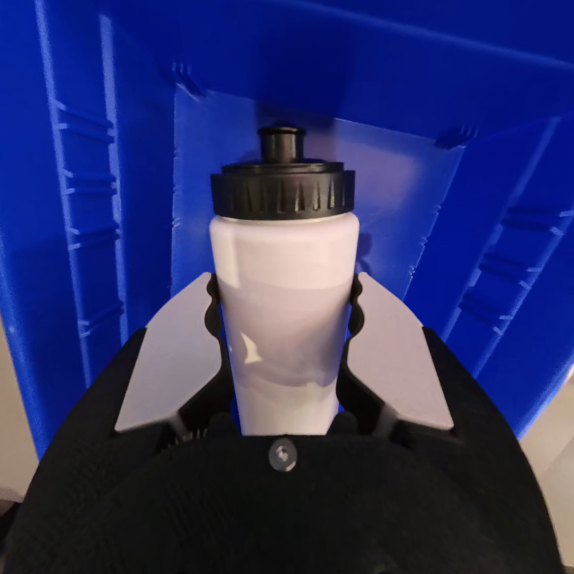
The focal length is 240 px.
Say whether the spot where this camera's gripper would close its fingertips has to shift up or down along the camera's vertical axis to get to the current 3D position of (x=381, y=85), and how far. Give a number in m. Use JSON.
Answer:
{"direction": "up", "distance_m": 0.085}

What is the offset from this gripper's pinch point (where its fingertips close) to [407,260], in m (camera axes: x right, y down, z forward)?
(0.091, -0.013, 0.034)

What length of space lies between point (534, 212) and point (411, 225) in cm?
6.8

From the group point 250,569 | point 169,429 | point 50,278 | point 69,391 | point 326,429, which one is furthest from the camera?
point 326,429

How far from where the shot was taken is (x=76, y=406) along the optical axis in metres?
0.063

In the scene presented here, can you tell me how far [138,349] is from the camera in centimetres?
8.0

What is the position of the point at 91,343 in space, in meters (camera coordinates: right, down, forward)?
(-0.104, 0.030, 0.128)

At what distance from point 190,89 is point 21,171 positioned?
104 millimetres

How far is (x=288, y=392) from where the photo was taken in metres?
0.129

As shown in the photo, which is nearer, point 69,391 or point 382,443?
point 382,443

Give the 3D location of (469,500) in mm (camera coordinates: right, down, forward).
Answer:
(36, 41, 47)

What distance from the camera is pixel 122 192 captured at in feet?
0.411

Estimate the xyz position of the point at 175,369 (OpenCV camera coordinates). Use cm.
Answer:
(-3.4, 2.5, 7.3)

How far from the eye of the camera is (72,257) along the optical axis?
0.108m

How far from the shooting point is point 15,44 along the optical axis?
0.245 ft

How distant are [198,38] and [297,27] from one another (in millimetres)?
46

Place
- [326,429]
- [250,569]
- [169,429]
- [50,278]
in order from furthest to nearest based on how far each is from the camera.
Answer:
[326,429]
[50,278]
[169,429]
[250,569]

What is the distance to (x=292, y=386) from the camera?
0.418 ft

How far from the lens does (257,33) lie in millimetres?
94

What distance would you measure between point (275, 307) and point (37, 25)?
12.3 centimetres

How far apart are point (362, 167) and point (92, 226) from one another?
15.7cm

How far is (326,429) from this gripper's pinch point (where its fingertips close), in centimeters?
10.5

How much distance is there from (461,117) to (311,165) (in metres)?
0.097

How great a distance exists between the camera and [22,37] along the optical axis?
0.248ft

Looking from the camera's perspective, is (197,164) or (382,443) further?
(197,164)

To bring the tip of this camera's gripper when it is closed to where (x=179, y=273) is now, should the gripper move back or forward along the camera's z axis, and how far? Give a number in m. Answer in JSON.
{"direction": "forward", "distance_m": 0.045}

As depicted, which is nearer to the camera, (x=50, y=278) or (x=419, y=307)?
(x=50, y=278)
